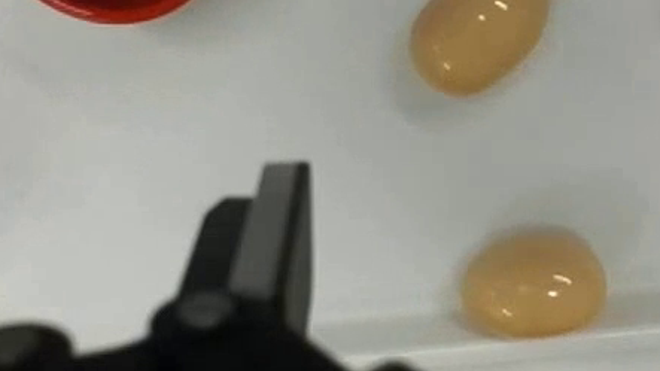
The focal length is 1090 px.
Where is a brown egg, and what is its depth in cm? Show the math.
Pixel: (532, 279)
Opposite edges: (462, 283), (605, 283)
Span in the image = 605 − 462 = 143 px
Actual span ≈ 6.3 cm
Depth = focal length × actual span / span in the image = 1090 × 6.3 / 143 = 48.0 cm
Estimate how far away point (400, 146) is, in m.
0.49
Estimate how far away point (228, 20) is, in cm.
48.1
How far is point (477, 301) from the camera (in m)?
0.49
